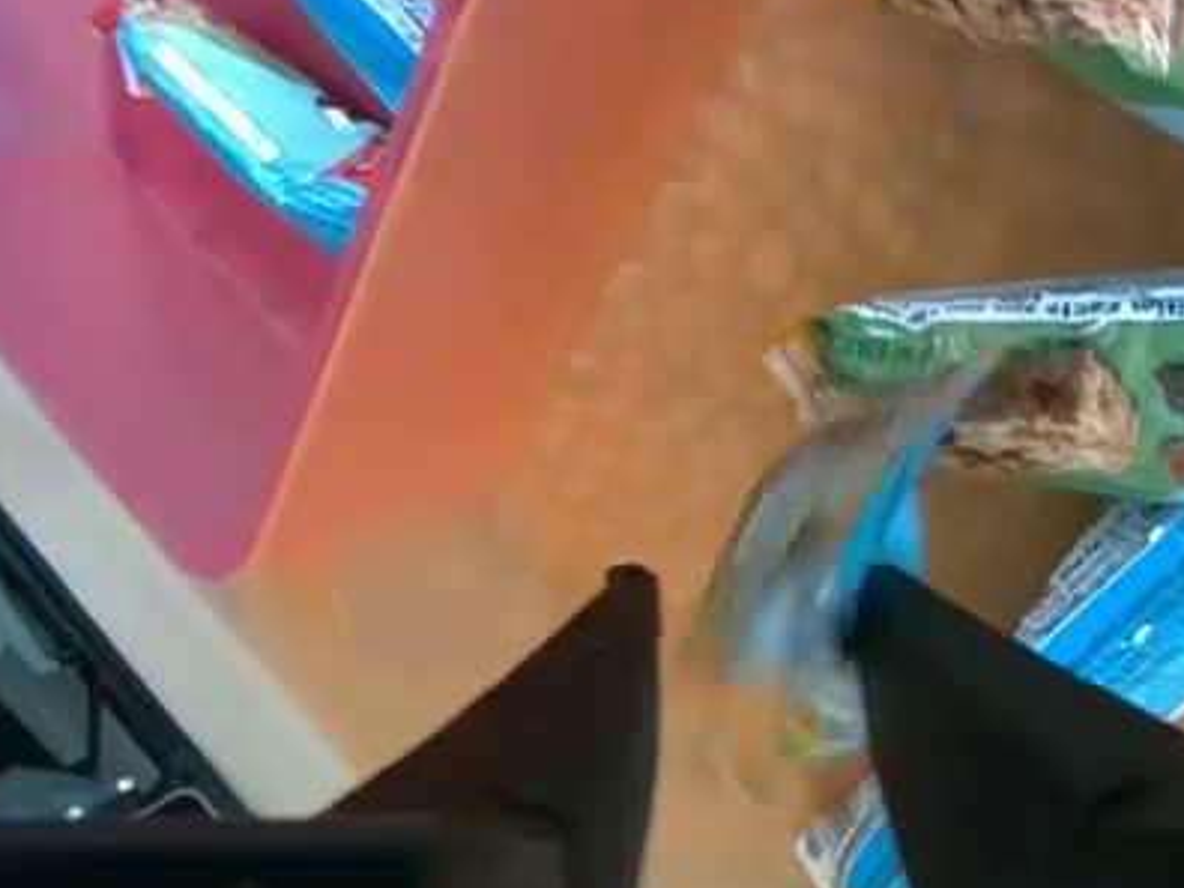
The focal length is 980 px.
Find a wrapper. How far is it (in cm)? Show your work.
Position in the image: (288, 142)
Edge pixels: (212, 148), (274, 57)
Size in pixels = sqrt((274 - 212)^2 + (148 - 57)^2) = 110 px
Real size: about 2.7 cm
Depth = focal length * real size / size in pixels = 980 * 2.7 / 110 = 24.1 cm
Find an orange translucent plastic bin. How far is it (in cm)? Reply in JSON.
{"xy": [195, 297], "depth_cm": 26.8}
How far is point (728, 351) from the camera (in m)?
0.21
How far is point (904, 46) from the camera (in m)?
0.17
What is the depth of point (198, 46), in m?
0.23
